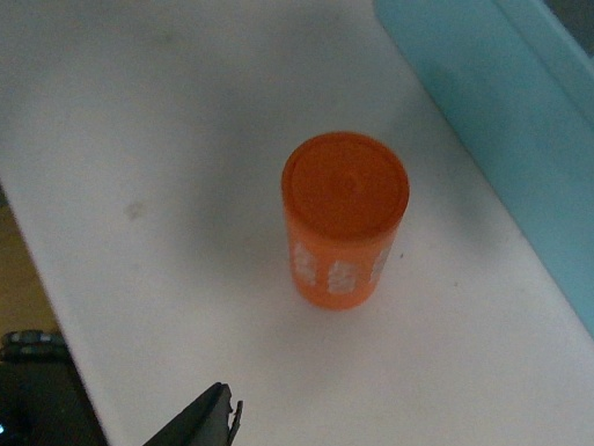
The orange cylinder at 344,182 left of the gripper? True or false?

true

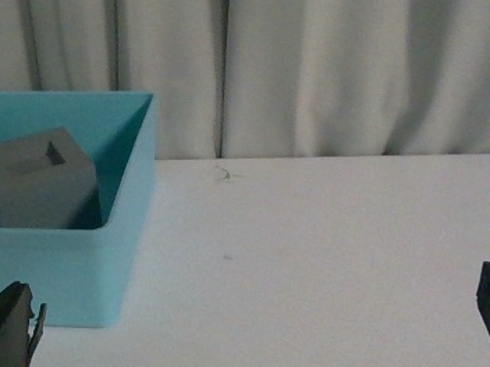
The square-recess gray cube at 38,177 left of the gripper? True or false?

true

